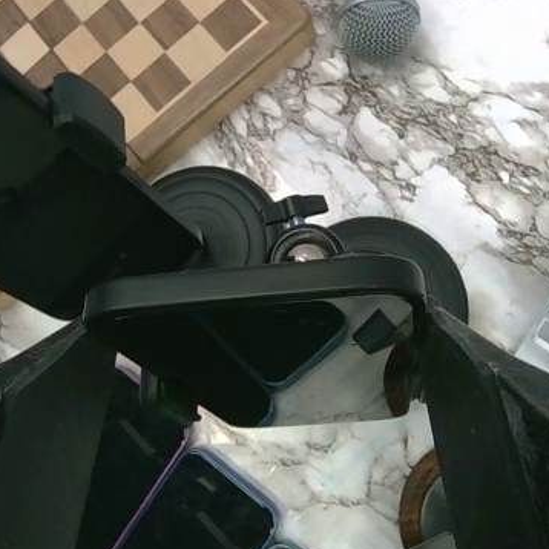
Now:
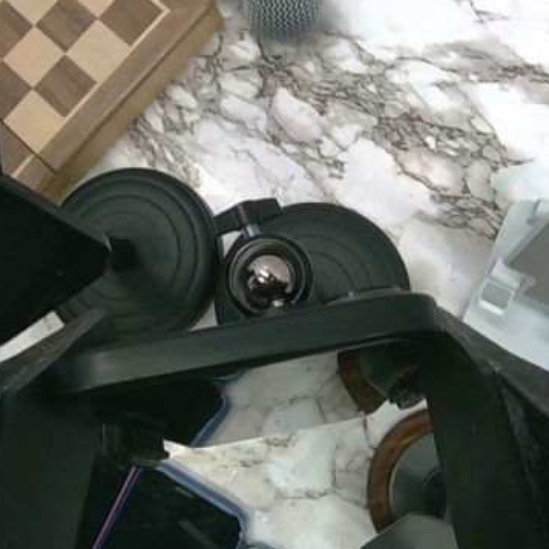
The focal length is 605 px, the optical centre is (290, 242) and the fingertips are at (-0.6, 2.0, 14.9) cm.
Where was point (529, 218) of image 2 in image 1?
out of view
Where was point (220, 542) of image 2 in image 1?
[238, 542]
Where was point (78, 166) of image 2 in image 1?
[163, 159]
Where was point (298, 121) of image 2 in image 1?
[377, 141]
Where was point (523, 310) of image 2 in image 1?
out of view
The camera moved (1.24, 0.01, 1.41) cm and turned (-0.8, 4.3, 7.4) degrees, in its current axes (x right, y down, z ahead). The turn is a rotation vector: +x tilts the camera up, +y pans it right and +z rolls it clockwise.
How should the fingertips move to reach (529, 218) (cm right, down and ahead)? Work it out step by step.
Match in image 1: out of view, so can't triangulate
Depth: about 32.7 cm
Right of the camera = (x - centre x) * depth / focal length = (529 - 290) * 32.7 / 605 = 12.9 cm
Down from the camera = (y - centre y) * depth / focal length = (218 - 242) * 32.7 / 605 = -1.3 cm
Offset = (right, down, depth) - fingertips = (12.9, -1.3, 32.7) - (-0.6, 2.0, 14.9) = (13.5, -3.3, 17.8) cm
Would closing now pinch that exact spot? no
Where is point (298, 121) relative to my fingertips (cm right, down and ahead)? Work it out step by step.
Match in image 1: (377, 141)
Lens distortion: small
Corrected for the turn = (377, 141) rotated by (0.8, -4.3, -7.4) degrees = (317, 126)
Disparity in x = 317 - 298 = 19 px
Pixels from centre = 317 - 290 = 27 px
Depth = (focal length * move right - pixels from centre * move ahead) / disparity = (605 * 1.24 - 27 * 1.41) / 19 = (750.2 - 38.07) / 19 = 712.13 / 19 = 37.5 cm
Right of the camera = (x - centre x) * depth / focal length = (298 - 290) * 37.5 / 605 = 0.5 cm
Down from the camera = (y - centre y) * depth / focal length = (121 - 242) * 37.5 / 605 = -7.5 cm
Offset = (right, down, depth) - fingertips = (0.5, -7.5, 37.5) - (-0.6, 2.0, 14.9) = (1.1, -9.5, 22.6) cm
Would closing now pinch that exact spot? no
